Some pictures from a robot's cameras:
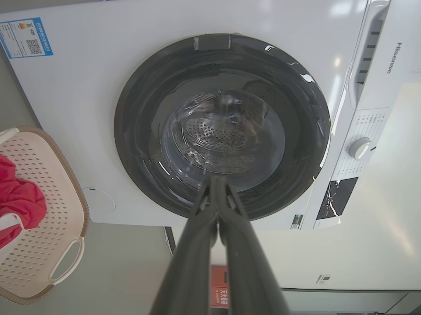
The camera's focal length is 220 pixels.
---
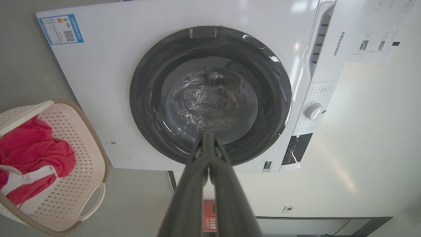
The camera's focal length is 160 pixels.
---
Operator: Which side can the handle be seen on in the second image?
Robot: Left
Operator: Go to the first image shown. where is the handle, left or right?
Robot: Left
